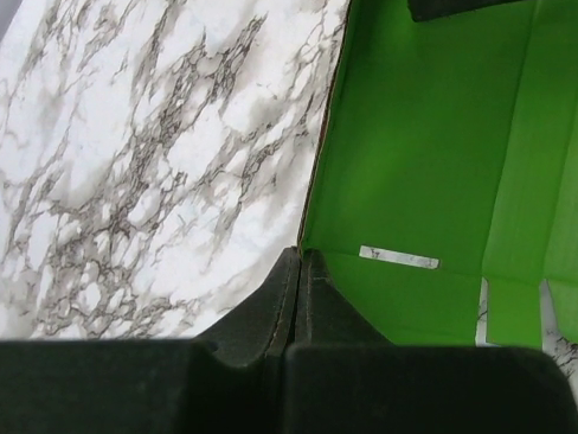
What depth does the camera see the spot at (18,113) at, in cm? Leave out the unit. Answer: 49.8
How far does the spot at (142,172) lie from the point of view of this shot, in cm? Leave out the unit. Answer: 36.7
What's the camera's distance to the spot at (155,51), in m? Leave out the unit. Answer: 0.374
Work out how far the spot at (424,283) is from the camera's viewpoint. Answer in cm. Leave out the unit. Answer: 17.5
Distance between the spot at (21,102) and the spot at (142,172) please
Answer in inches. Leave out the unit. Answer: 8.9
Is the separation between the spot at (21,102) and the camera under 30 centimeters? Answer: nope
